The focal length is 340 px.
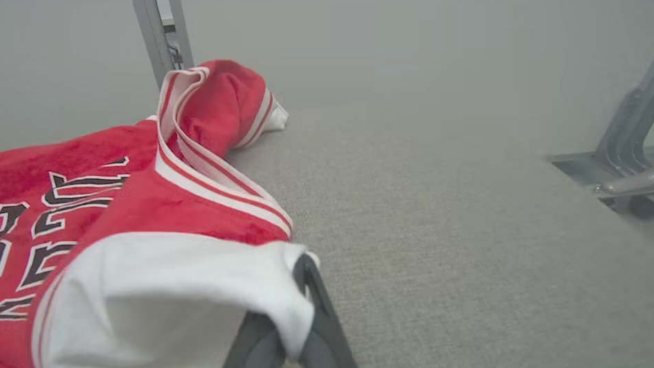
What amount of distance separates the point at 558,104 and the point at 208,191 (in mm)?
878

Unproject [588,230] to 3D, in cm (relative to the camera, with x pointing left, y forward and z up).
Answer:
(-16.5, 23.4, -3.0)

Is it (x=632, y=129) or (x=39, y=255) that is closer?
(x=39, y=255)

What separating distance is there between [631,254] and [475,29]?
58.3 centimetres

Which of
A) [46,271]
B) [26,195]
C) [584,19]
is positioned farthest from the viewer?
[584,19]

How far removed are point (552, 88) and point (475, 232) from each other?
2.408 ft

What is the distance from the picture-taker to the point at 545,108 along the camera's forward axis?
0.827 meters

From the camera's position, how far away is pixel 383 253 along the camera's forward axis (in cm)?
20.0

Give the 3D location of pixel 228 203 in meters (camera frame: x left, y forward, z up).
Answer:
(0.056, 0.187, -0.011)

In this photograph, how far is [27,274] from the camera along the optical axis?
0.164 m

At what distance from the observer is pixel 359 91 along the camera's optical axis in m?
0.712

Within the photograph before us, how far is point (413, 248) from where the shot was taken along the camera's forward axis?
0.205 meters

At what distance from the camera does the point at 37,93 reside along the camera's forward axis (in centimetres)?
55.8

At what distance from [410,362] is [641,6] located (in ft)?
3.016

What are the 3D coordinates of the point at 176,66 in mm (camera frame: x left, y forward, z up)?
(273, 608, 213)

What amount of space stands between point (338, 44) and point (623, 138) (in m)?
0.749

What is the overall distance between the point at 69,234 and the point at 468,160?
11.56 inches

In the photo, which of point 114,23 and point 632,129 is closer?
point 114,23

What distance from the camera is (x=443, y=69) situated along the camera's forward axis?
0.723 meters

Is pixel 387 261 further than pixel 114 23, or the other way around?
pixel 114 23

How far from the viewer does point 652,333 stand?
0.172m

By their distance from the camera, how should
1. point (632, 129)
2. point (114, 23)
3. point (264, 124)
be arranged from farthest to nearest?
point (632, 129), point (114, 23), point (264, 124)

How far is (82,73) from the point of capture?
56.3 cm
